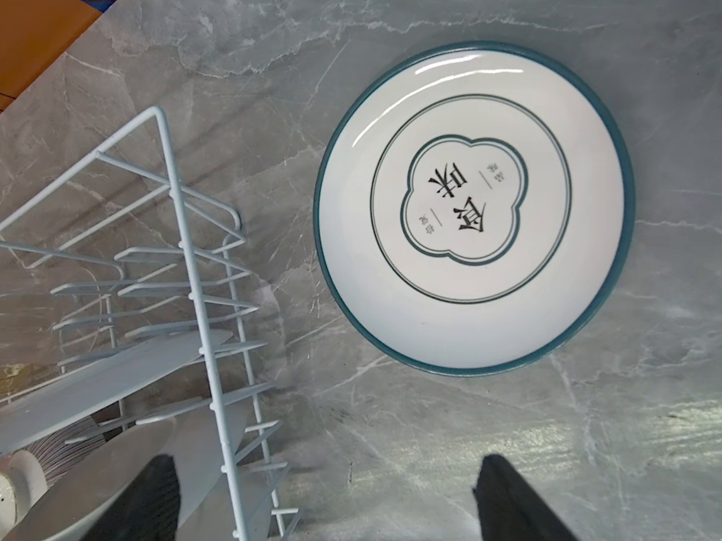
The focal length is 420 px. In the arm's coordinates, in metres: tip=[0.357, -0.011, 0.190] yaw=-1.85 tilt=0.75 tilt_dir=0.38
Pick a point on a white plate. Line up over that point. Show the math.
White plate: at (476, 186)
Going straight down, the gripper lands at: (474, 359)
Offset right in the image ≈ 0.003 m
Offset up in the image ≈ 0.094 m
Image right, in the arm's axes = (cos(yaw), sin(yaw)) = (cos(-1.85), sin(-1.85)) = (-0.276, -0.961)
Image up, in the arm's axes = (-sin(yaw), cos(yaw)) = (0.961, -0.276)
Move = offset right * image right + offset up * image up = 0.003 * (-0.276, -0.961) + 0.094 * (0.961, -0.276) = (0.090, -0.029) m
Goal = tip + move = (0.357, -0.011) + (0.090, -0.029) = (0.447, -0.040) m
Length of the move = sqrt(0.090^2 + (-0.029)^2) = 0.095 m
Lined up to begin with (within 0.02 m)? 0.095 >= 0.02, so no
